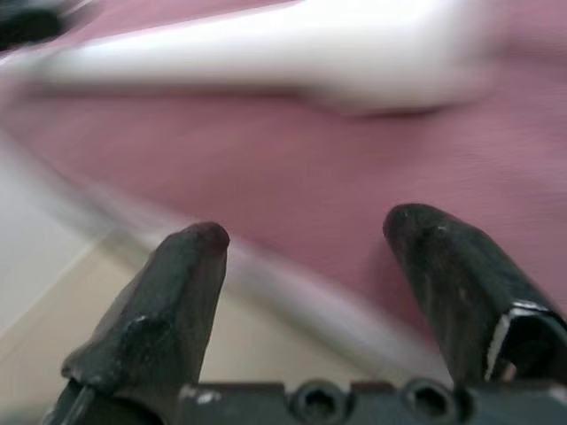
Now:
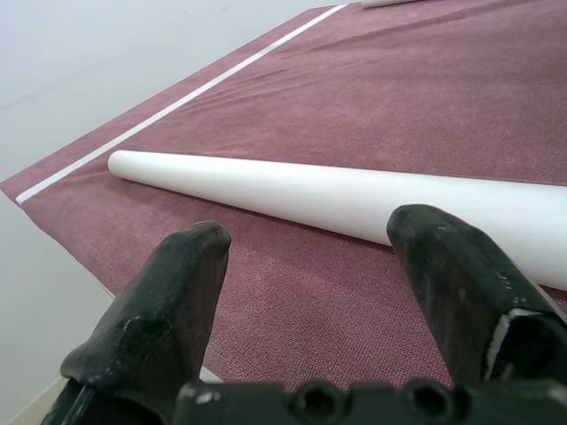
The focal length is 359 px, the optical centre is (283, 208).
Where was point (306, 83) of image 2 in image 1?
out of view
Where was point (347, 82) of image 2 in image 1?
out of view
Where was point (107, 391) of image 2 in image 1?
on the gripper
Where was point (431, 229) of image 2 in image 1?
on the gripper
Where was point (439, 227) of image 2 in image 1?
on the gripper
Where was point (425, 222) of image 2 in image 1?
on the gripper
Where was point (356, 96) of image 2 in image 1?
out of view
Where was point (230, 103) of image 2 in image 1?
out of view
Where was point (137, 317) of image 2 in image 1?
on the gripper
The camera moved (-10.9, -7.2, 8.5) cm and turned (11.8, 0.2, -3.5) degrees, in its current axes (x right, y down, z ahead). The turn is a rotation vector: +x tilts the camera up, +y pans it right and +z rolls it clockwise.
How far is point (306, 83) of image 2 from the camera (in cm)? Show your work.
Match in image 1: out of view, so can't triangulate
Depth ≈ 44.5 cm
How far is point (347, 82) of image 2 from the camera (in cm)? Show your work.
Match in image 1: out of view, so can't triangulate
Depth ≈ 40.4 cm
